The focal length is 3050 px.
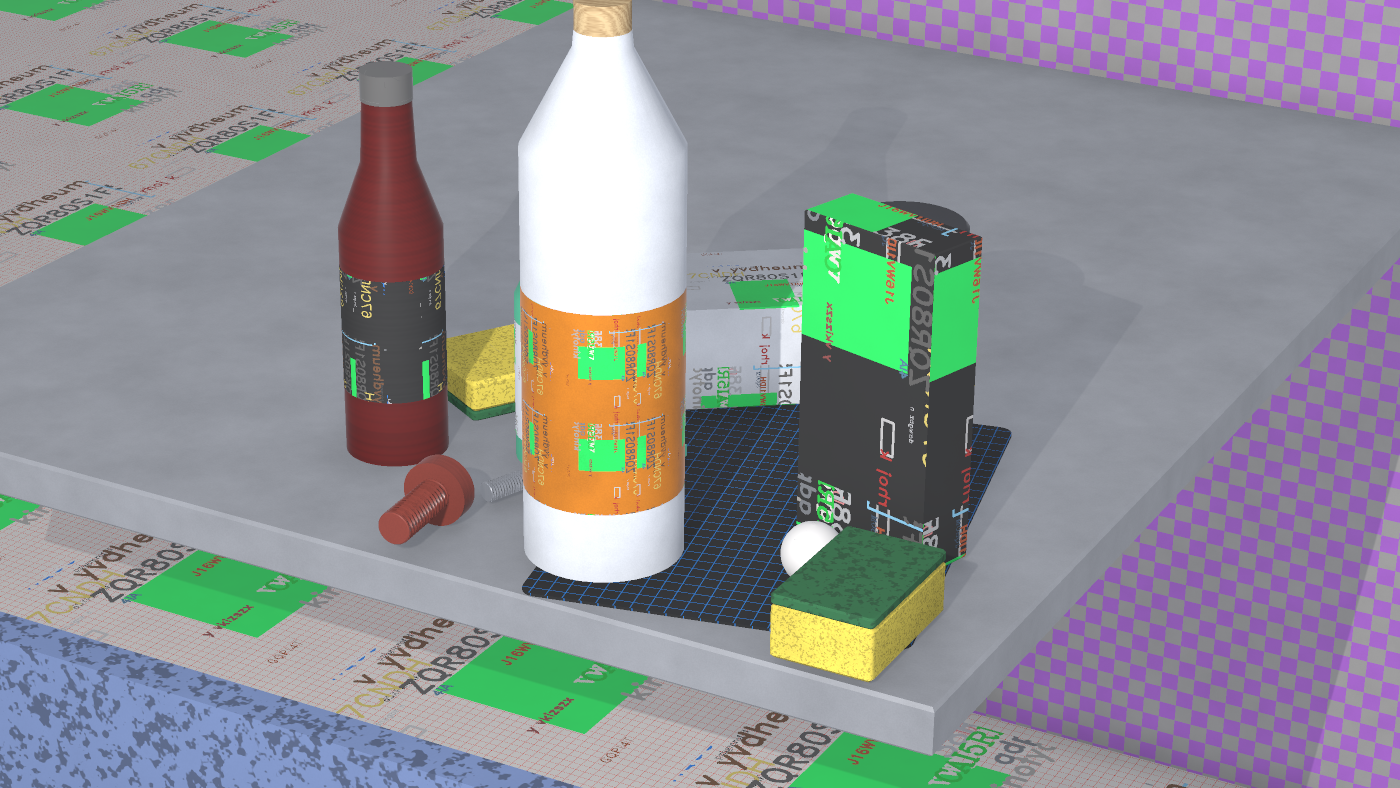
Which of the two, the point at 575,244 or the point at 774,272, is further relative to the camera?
the point at 774,272

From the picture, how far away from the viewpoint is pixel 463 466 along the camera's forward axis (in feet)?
5.55

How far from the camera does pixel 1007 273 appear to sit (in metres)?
2.06

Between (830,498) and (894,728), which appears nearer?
(894,728)

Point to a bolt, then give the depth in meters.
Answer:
(428, 498), 1.673 meters

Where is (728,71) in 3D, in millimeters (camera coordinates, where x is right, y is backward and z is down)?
(23, -2449, -259)

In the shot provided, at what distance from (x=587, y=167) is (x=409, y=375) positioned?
0.838 feet

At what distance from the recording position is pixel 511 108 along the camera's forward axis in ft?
7.74

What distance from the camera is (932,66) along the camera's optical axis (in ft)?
8.09

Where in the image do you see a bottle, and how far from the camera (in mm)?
[603,312], 1572 mm

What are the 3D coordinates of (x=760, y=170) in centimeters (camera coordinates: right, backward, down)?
(4.4, -223.7, -16.4)

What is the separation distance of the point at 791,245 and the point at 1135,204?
0.26 meters

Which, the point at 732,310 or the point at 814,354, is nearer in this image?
the point at 814,354

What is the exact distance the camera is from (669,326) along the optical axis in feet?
5.23

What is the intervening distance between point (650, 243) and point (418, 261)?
0.21m

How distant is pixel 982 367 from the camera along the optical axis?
1.91 meters

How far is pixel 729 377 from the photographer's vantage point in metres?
1.84

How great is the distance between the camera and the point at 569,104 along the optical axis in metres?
1.55
